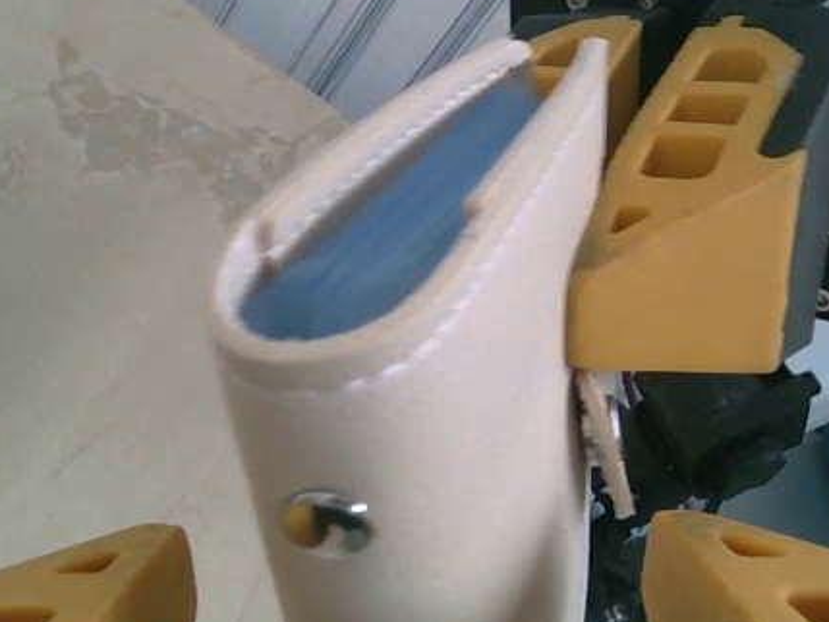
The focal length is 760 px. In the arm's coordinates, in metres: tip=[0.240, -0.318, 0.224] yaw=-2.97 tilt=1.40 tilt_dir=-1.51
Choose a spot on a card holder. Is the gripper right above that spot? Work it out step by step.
Card holder: pixel (389, 292)
Spot straight below the gripper: (412, 548)
Offset right in the image ~ -0.028 m
Offset up in the image ~ -0.011 m (measured in the arm's xy plane; from this camera angle, the point appears above the landing spot)
Image right, in the arm's axes = (cos(yaw), sin(yaw)) = (cos(-2.97), sin(-2.97)) = (-0.985, -0.171)
Image up, in the arm's axes = (-sin(yaw), cos(yaw)) = (0.171, -0.985)
Move = offset right * image right + offset up * image up = -0.028 * (-0.985, -0.171) + (-0.011) * (0.171, -0.985) = (0.026, 0.016) m
Target = tip + move = (0.240, -0.318) + (0.026, 0.016) = (0.266, -0.302) m
Length of the move = sqrt(0.026**2 + 0.016**2) = 0.031 m
Lined up (within 0.02 m)? 0.031 >= 0.02, so no
